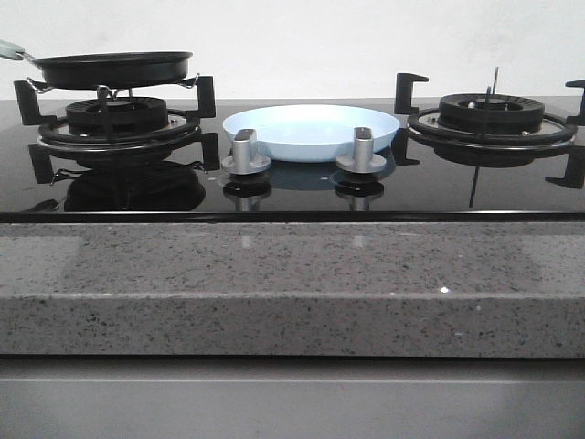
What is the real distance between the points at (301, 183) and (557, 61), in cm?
60.9
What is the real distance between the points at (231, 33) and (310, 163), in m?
0.451
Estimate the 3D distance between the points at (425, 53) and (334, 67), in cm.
15.5
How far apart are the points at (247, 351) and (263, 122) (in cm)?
34.7
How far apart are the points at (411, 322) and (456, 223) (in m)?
0.103
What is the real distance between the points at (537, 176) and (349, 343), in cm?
73.2
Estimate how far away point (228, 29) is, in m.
0.750
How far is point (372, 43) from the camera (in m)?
0.753
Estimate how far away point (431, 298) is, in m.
0.234
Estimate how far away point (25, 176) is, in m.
0.854
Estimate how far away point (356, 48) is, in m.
0.755
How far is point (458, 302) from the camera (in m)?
0.235
